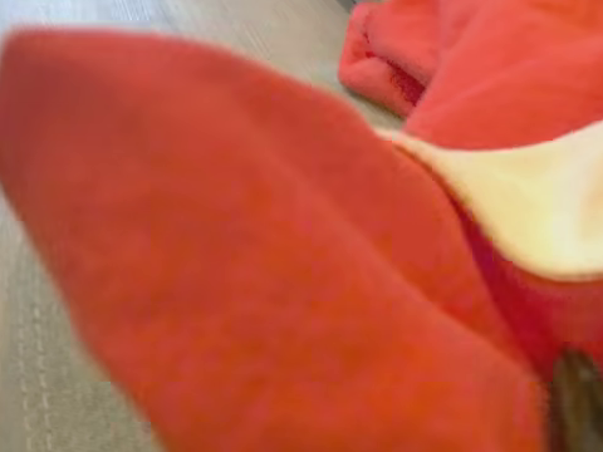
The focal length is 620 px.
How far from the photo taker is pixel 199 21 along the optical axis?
1.160 metres

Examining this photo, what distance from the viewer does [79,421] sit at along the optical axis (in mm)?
161

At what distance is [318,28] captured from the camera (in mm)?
1120

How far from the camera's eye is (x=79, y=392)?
16.7cm

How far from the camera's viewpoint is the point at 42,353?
0.597 ft

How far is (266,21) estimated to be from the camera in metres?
1.144
